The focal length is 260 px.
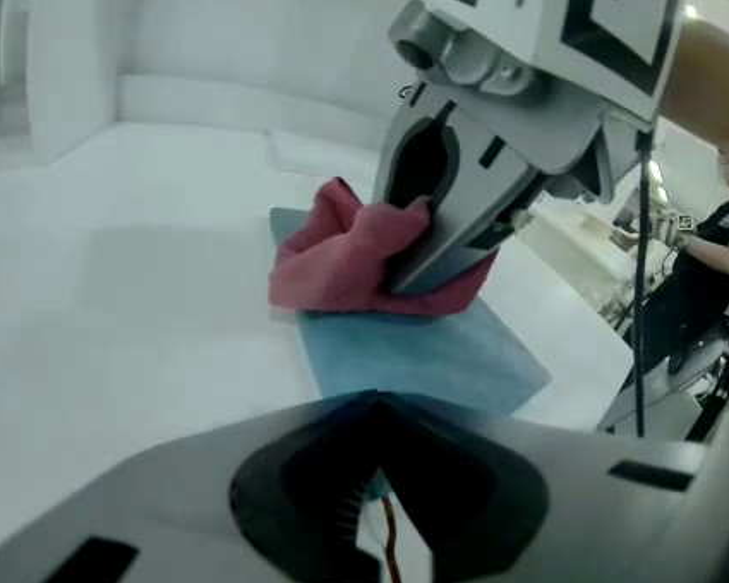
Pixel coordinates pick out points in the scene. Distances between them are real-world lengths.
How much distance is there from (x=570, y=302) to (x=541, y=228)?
1.874 feet

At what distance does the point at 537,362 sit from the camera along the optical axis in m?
0.184

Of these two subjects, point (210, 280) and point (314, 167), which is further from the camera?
point (314, 167)

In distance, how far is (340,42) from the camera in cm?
36.5

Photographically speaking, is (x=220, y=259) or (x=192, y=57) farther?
(x=192, y=57)

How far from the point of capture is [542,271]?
353 mm

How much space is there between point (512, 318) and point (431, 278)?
0.152 meters

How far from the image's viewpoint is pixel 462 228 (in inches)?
3.77

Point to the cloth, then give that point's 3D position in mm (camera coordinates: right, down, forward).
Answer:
[343, 259], at (-9, -14, 114)

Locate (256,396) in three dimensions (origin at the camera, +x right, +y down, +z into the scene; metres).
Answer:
(-0.049, 0.049, 0.111)

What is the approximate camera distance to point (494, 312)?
225 mm

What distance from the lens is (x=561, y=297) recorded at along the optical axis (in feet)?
1.009

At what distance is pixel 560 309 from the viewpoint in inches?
11.03

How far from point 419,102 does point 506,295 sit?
219 mm

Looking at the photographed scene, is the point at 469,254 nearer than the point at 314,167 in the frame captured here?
Yes

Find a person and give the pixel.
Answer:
(710, 259)

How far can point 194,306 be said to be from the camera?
0.434 ft

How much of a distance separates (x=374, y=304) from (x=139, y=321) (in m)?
0.127

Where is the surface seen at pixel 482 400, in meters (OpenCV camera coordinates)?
(0.069, 0.066, 0.140)

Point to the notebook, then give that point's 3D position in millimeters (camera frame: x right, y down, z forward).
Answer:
(429, 352), at (40, 38, 157)
